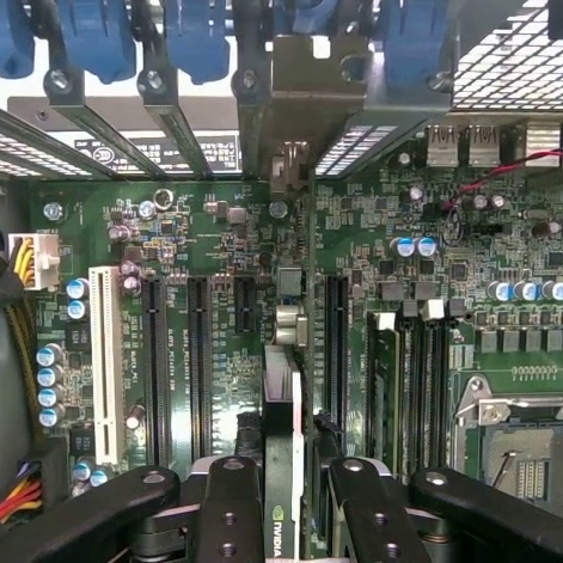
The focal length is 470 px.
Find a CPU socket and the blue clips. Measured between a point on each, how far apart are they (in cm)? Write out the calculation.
CPU socket: at (533, 448), depth: about 22.3 cm
Blue clips: at (200, 30), depth: about 8.9 cm
Gap in the image plane: about 19.0 cm
Depth gap = 22.3 - 8.9 = 13.4 cm
Total distance = sqrt(gap in the image plane^2 + depth gap^2) = sqrt(19.0^2 + 13.4^2) = 23.2 cm
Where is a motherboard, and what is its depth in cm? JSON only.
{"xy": [204, 240], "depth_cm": 21.4}
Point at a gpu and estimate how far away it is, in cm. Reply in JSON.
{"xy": [282, 421], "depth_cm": 13.5}
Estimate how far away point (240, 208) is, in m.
0.213
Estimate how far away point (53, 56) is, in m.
0.098
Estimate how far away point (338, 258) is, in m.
0.216
